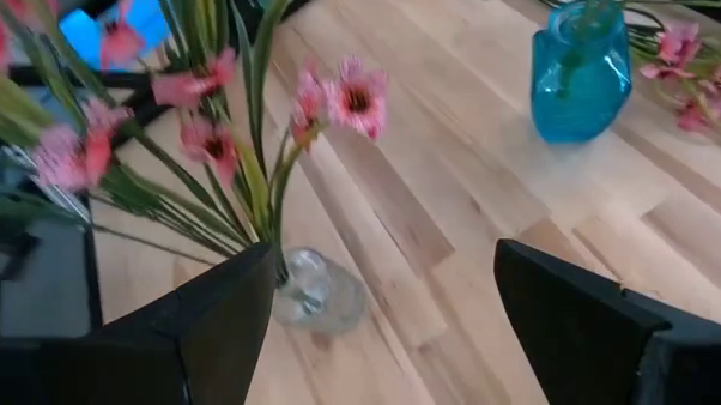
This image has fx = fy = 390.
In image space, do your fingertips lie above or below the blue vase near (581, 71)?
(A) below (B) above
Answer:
A
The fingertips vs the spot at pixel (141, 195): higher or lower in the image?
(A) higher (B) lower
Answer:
B
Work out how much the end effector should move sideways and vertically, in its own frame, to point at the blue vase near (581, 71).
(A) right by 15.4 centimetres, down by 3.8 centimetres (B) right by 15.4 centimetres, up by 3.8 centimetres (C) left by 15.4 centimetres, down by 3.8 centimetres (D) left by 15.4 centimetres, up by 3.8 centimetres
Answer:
B
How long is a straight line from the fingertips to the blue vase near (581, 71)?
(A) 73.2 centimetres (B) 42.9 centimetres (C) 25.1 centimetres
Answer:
C
